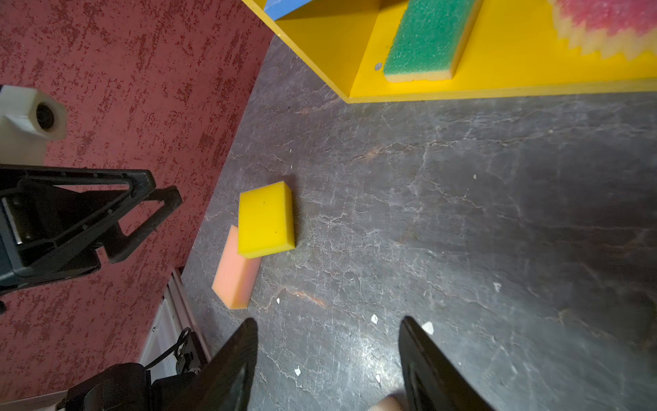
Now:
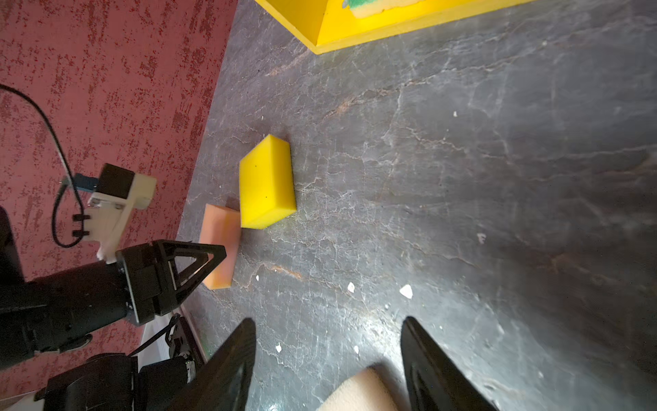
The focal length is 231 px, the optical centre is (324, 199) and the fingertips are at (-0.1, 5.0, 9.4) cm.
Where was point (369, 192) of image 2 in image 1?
[395, 233]
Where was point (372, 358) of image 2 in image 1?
[393, 387]
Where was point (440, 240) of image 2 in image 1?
[460, 284]
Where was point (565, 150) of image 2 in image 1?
[568, 221]
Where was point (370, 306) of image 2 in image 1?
[393, 338]
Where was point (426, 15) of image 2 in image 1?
[451, 91]
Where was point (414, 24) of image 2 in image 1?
[440, 95]
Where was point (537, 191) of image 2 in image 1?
[545, 252]
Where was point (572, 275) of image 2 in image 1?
[576, 327]
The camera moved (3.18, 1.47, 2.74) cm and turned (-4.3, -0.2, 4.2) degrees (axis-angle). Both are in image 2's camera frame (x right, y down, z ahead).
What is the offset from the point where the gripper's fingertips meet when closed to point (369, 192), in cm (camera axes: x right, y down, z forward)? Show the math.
In image 1: (395, 233)
Lens distortion: small
Without the rotation = (395, 233) rotated by (4.3, 0.2, -4.2) degrees = (397, 210)
Shift in x = 397 - 369 = 28 px
Pixels from centre = 397 - 324 = 73 px
Depth = (focal length * move right - pixels from centre * move ahead) / shift = (231 * 3.18 - 73 * 2.74) / 28 = (734.58 - 200.02) / 28 = 534.56 / 28 = 19.1 cm
Right of the camera = (x - centre x) * depth / focal length = (369 - 324) * 19.1 / 231 = 3.7 cm
Down from the camera = (y - centre y) * depth / focal length = (192 - 199) * 19.1 / 231 = -0.6 cm
Offset = (right, down, depth) - fingertips = (3.7, -0.6, 19.1) - (-0.1, 5.0, 9.4) = (3.8, -5.6, 9.7) cm
Between the fingers? no
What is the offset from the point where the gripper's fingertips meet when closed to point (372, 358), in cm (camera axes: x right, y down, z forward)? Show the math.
In image 1: (393, 387)
Lens distortion: small
Without the rotation = (393, 387) rotated by (4.3, 0.2, -4.2) degrees = (402, 355)
Shift in x = 402 - 372 = 30 px
Pixels from centre = 402 - 324 = 78 px
Depth = (focal length * move right - pixels from centre * move ahead) / shift = (231 * 3.18 - 78 * 2.74) / 30 = (734.58 - 213.72) / 30 = 520.86 / 30 = 17.4 cm
Right of the camera ~ 3.7 cm
Down from the camera ~ 11.2 cm
Offset = (right, down, depth) - fingertips = (3.7, 11.2, 17.4) - (-0.1, 5.0, 9.4) = (3.8, 6.2, 8.0) cm
Between the fingers? no
